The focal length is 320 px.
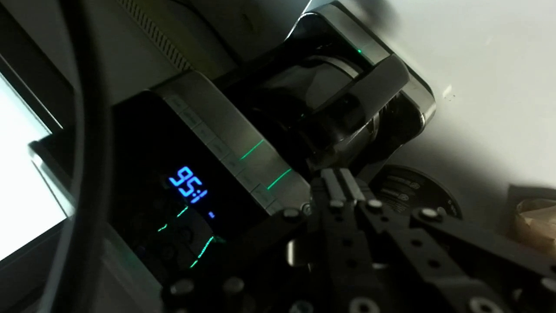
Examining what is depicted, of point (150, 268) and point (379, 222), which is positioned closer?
point (379, 222)

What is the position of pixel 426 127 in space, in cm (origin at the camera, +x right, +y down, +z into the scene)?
(19.1, -4.0, 41.3)

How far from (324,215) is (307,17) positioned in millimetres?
333

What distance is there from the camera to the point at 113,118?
227mm

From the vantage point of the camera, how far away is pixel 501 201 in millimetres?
400

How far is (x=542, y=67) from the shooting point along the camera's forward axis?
306mm

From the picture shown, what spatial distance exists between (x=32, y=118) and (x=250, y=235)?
2.006ft

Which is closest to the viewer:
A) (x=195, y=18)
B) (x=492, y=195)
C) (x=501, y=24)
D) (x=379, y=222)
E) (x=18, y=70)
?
(x=379, y=222)

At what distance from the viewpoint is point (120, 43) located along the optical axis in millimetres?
740

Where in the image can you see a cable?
(93,151)

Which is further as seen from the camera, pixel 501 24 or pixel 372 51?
pixel 372 51

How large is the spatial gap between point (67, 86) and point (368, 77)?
0.544 meters

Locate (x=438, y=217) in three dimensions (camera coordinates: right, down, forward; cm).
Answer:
(6.0, 2.2, 11.9)

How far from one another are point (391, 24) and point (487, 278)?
34.3cm

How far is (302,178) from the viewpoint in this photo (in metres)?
0.258

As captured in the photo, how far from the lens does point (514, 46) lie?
0.312m

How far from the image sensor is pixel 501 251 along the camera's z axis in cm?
10.0

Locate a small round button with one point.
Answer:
(306,208)

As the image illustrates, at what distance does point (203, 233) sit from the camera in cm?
21.1

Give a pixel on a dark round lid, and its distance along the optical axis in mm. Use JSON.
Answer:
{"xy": [418, 191], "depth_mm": 430}
